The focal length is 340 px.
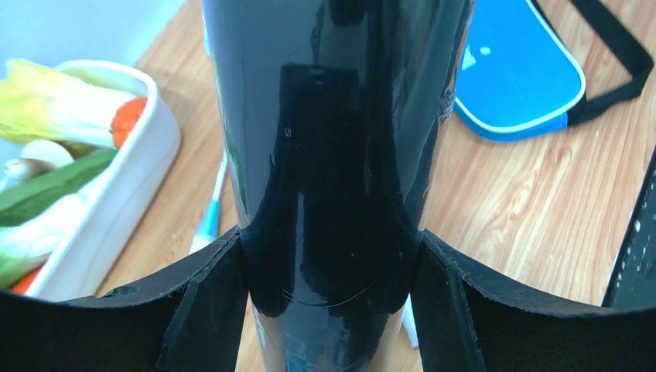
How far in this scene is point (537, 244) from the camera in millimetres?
268

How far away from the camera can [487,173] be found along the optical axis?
0.993 feet

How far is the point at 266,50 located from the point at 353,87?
0.019m

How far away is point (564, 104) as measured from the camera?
0.283 metres

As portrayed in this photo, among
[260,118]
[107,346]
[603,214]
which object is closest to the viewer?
[107,346]

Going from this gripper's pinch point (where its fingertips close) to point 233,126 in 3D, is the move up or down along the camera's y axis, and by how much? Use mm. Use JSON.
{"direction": "up", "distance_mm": 32}

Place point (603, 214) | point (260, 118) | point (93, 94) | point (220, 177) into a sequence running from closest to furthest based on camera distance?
point (260, 118)
point (603, 214)
point (220, 177)
point (93, 94)

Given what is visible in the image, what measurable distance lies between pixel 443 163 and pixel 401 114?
0.263m

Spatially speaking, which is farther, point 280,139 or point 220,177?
point 220,177

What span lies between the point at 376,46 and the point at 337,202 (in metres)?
0.037

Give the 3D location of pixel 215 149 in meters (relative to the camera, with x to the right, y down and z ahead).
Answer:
(-0.153, -0.052, 0.429)

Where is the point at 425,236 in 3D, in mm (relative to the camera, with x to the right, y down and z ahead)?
(34, 18, 124)

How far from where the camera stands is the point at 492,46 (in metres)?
0.329

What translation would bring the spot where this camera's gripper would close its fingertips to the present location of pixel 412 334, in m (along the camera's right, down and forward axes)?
(0.062, 0.095, 0.108)

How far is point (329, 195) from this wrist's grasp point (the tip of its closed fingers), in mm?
69

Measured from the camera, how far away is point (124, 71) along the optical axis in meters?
0.428

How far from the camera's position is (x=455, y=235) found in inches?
11.45

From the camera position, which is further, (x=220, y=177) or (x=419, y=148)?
(x=220, y=177)

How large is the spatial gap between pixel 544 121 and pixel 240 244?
11.10 inches

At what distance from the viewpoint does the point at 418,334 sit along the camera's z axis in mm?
123

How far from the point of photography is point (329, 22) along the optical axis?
0.203ft

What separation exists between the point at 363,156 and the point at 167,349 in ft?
0.189

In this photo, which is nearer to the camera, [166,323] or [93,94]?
[166,323]

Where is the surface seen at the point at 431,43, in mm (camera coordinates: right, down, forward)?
(20, -29, 67)

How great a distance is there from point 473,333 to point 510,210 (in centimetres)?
24.0

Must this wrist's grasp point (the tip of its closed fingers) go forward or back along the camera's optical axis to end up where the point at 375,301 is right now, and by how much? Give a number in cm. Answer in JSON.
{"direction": "back", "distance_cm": 4.3}

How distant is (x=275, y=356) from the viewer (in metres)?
0.132
